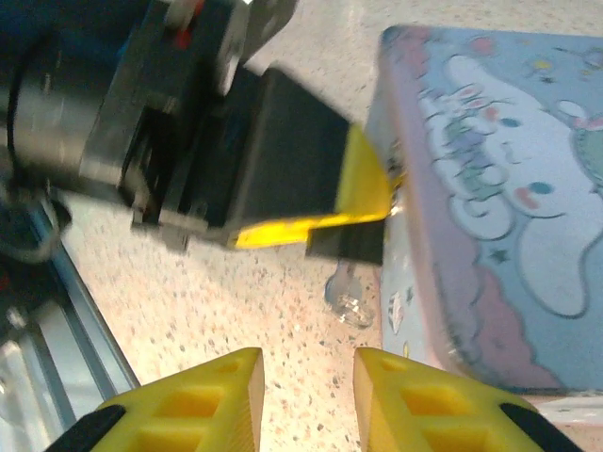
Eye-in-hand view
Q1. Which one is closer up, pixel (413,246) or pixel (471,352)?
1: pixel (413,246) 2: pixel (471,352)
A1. 2

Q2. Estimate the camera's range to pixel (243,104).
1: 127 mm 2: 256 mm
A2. 1

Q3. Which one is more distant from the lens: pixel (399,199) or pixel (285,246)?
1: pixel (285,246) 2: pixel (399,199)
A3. 1

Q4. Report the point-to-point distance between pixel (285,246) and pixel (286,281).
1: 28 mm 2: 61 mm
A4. 1

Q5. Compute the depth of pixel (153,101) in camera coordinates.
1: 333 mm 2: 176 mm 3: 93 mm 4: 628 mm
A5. 3

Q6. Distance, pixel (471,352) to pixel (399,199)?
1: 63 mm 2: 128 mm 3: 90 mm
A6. 1

